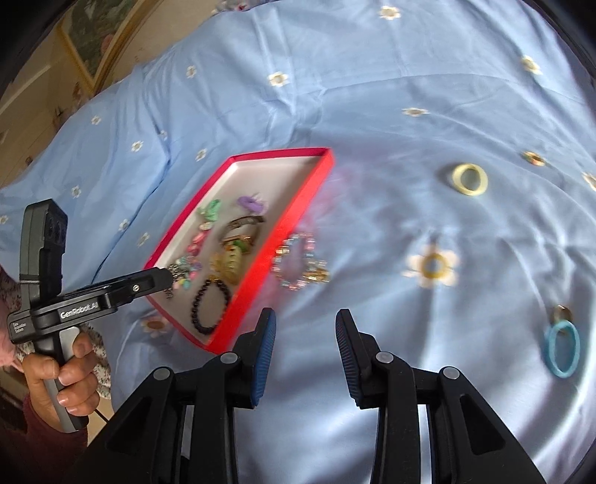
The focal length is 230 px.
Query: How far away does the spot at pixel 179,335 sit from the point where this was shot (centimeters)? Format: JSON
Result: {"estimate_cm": 23.2}
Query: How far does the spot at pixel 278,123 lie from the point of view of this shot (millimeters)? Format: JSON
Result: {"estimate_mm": 475}
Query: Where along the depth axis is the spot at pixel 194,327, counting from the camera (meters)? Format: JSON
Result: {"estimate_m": 0.228}
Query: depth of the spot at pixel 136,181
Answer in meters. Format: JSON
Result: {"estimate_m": 0.626}
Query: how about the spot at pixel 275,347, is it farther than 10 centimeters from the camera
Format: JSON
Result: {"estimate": true}
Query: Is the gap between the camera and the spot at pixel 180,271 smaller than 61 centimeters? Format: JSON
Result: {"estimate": true}
